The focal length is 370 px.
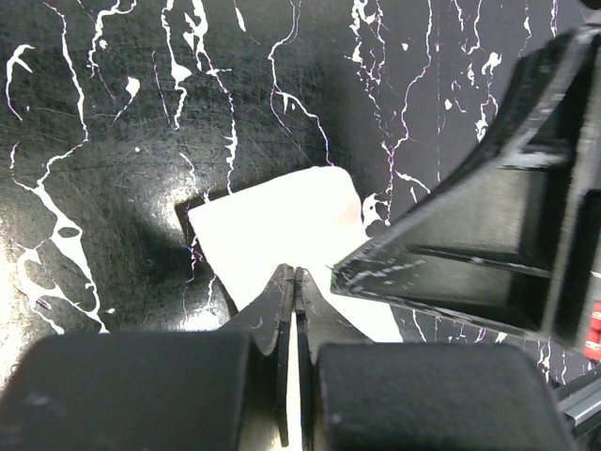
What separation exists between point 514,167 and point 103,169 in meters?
0.157

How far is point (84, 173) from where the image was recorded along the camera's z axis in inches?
5.81

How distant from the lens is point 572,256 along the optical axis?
11.8 centimetres

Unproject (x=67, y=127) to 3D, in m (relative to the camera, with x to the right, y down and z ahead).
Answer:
(-0.093, -0.040, 0.143)

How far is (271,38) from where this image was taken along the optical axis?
0.585 feet

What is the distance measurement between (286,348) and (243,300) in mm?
112

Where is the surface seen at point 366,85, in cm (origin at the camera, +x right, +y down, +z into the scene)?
(3.7, -8.1, 20.7)

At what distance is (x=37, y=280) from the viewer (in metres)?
0.144

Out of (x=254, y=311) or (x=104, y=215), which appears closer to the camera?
(x=254, y=311)

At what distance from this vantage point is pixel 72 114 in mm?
144

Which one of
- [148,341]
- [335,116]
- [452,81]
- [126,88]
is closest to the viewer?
[148,341]

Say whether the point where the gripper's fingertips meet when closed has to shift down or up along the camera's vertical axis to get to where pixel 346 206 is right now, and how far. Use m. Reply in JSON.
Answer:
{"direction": "up", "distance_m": 0.032}

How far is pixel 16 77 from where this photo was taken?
0.134m

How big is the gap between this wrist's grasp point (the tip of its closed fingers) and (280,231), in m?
0.039

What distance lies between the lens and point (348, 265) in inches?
5.90

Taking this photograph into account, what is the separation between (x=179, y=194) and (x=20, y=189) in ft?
0.194

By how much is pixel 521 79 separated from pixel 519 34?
0.174m

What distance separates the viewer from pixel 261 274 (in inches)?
7.11

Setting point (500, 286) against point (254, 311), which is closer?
point (254, 311)

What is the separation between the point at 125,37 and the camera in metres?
0.149

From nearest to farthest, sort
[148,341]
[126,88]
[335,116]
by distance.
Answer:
[148,341] → [126,88] → [335,116]

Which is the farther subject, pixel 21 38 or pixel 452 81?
pixel 452 81

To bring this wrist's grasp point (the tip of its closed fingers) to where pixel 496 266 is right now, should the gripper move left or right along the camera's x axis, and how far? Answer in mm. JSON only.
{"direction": "right", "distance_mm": 73}

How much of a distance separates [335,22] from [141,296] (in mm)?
169

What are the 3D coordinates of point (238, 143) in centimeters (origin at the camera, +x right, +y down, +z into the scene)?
(-3.1, -4.1, 17.6)

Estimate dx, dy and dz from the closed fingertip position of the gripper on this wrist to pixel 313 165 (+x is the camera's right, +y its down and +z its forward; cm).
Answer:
(0.8, -5.3, 4.7)

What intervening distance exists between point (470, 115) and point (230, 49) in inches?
6.68
